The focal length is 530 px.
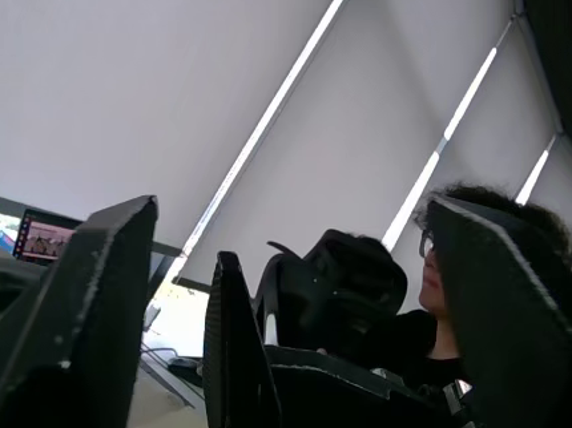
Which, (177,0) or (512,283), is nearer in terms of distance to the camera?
(512,283)

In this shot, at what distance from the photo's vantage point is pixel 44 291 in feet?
0.216

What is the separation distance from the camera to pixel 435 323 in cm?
19.9

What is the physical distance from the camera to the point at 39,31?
2.727ft

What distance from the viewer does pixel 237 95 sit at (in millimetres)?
1241

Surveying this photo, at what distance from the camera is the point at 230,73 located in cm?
120.1

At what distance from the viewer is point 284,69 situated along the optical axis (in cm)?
131.4

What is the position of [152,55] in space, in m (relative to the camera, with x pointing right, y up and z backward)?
(-0.270, 0.321, -1.030)

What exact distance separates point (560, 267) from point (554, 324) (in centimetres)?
1.0

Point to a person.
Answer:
(434, 286)

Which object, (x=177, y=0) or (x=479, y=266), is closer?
(x=479, y=266)

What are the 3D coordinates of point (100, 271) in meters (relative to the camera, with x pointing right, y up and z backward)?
(-0.024, -0.007, -0.069)

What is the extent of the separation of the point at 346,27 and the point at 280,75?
0.240m

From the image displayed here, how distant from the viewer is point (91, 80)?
94.8 centimetres

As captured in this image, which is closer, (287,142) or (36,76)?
(36,76)

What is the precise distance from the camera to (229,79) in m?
1.203

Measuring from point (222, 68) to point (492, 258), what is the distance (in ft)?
3.803

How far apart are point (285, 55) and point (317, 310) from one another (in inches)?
46.28
